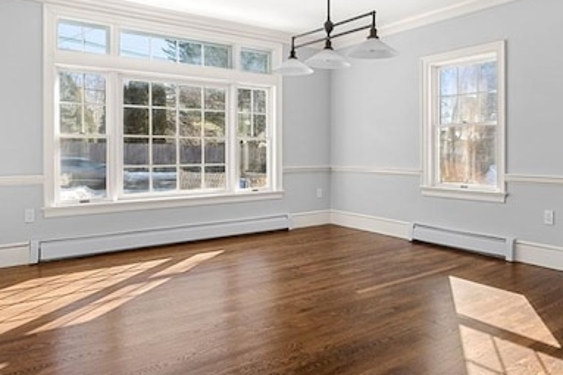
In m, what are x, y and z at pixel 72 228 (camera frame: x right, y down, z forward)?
(-2.07, 0.40, 5.07)

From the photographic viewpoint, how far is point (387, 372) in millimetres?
2407

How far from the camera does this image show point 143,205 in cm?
541

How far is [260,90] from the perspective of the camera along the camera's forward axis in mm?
6308

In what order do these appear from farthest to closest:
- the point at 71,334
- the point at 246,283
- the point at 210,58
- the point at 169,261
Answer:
the point at 210,58 → the point at 169,261 → the point at 246,283 → the point at 71,334

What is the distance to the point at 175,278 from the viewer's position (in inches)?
167

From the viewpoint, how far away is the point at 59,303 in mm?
3642

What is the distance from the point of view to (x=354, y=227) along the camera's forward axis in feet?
21.2

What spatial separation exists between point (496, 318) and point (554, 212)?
166cm

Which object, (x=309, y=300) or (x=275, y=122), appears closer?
(x=309, y=300)

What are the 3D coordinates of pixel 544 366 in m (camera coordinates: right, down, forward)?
(1.36, 0.92, 2.38)

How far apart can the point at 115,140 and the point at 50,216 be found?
0.98 meters

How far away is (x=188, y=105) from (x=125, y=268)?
2.09 metres

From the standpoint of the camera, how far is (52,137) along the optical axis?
4.89 meters

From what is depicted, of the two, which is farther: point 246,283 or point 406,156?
point 406,156

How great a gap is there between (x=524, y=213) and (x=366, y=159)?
227 centimetres

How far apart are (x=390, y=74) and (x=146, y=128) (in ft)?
9.75

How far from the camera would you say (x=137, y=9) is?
5.18m

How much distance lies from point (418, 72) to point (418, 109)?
43 cm

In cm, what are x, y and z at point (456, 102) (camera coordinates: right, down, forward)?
(196, -96, 511)

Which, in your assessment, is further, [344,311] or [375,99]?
[375,99]

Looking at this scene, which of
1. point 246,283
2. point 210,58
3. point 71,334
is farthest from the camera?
point 210,58

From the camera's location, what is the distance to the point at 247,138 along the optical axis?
620 cm
